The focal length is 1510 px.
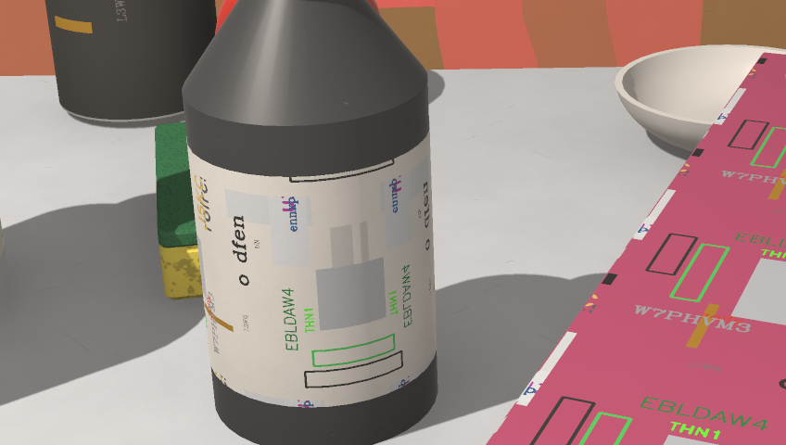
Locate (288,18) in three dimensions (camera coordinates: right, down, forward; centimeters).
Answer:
(-2.7, -5.2, 38.7)

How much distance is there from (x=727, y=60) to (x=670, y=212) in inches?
9.87

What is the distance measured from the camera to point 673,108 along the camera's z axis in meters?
0.64

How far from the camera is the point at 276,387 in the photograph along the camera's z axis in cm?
41.6

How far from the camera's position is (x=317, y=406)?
416 mm

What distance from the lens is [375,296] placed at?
407 millimetres

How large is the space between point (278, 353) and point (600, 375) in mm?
104

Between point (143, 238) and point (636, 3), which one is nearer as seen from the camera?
point (143, 238)

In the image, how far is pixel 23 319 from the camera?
1.648 feet

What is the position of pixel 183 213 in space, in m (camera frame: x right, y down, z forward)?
(-0.071, -0.003, 0.511)

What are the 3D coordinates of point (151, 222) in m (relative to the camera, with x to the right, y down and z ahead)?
(-0.091, 0.000, 0.568)

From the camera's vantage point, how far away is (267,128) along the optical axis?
0.38 m

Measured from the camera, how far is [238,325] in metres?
0.41

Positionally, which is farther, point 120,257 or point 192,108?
point 120,257

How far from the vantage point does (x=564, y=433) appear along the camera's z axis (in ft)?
1.06

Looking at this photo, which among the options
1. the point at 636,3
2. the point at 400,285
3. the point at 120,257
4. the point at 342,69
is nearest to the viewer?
the point at 342,69

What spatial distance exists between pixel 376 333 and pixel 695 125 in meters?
0.21

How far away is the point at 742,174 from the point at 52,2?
333 millimetres

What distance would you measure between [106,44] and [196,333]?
198 millimetres

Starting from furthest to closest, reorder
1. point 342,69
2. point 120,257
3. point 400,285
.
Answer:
point 120,257 > point 400,285 > point 342,69

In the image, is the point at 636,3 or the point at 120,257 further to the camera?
the point at 636,3

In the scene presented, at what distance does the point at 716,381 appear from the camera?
33.8cm

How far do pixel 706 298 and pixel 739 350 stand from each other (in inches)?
1.05
